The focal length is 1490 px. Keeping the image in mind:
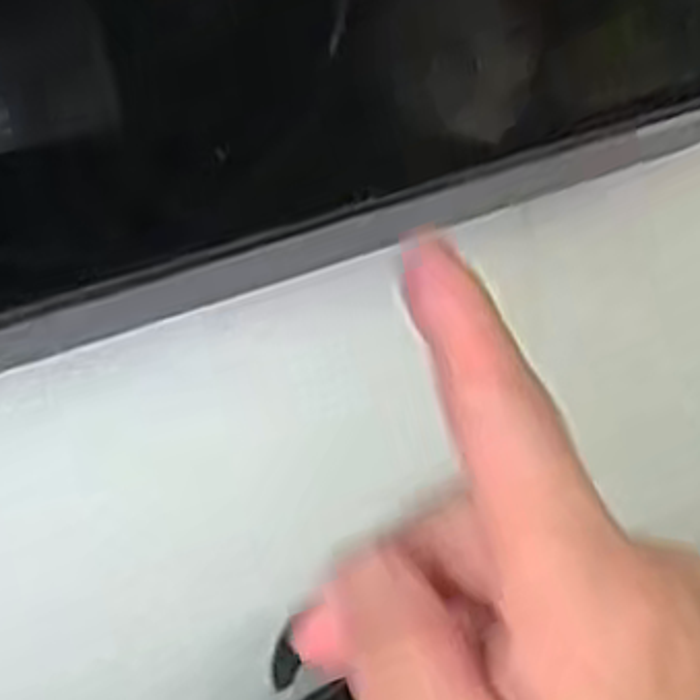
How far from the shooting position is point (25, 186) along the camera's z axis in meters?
0.898

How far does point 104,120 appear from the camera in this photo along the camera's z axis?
90.2cm

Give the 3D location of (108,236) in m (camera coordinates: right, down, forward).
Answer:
(-0.144, -0.066, 0.914)

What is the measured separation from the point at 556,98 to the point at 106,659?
22.23 inches

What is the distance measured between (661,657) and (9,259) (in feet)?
2.344

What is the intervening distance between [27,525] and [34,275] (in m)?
0.205

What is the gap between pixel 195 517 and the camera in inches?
29.65

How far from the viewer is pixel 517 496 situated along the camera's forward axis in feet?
0.850

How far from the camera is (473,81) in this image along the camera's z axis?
109.3 centimetres

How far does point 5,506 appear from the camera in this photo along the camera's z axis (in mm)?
752

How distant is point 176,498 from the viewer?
2.471 feet

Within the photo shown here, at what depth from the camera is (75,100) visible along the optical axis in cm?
89.4

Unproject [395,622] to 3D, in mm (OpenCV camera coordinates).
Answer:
(8, 49, 266)

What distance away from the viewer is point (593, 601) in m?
0.247

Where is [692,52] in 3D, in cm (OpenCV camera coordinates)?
(24.0, -20.6, 106.9)
